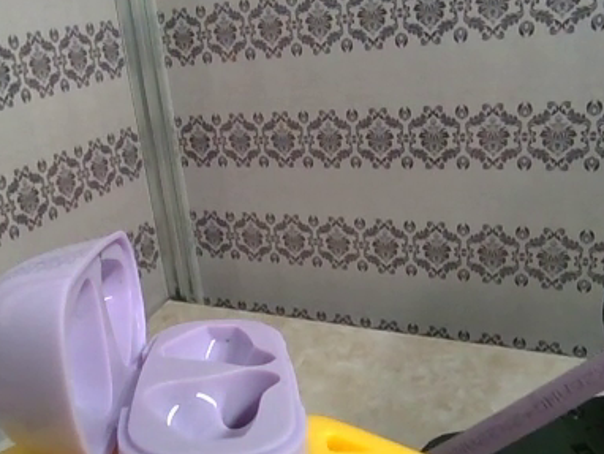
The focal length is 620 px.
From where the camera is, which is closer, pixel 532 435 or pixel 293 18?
pixel 532 435

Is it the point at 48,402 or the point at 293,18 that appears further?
the point at 293,18

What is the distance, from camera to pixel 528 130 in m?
0.655

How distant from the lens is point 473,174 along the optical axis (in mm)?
693

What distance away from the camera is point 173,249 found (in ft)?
2.849

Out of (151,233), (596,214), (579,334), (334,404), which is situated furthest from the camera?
(151,233)

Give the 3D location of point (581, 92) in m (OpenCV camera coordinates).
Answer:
(0.261, -0.128, 0.625)

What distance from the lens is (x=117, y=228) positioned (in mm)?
778

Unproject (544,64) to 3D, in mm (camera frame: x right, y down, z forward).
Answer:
(229, -156, 627)

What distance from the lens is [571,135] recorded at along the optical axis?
642mm

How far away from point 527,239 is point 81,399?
0.685 metres

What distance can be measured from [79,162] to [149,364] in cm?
68.6

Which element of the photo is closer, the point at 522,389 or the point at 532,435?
the point at 532,435

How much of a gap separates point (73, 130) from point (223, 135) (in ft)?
0.628

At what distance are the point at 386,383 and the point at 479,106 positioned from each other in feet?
0.970

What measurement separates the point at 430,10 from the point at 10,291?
64.6cm

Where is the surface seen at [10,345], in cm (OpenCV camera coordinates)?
(-2.9, 1.2, 5.8)

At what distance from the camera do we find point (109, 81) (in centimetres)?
74.9

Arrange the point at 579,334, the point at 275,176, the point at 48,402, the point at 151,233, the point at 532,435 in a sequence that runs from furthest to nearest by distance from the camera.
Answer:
the point at 151,233 > the point at 275,176 > the point at 579,334 > the point at 532,435 > the point at 48,402

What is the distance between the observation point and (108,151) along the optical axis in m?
0.754

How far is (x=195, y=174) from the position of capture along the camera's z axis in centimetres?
83.3

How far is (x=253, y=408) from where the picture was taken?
7.2cm

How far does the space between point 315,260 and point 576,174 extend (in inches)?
12.28
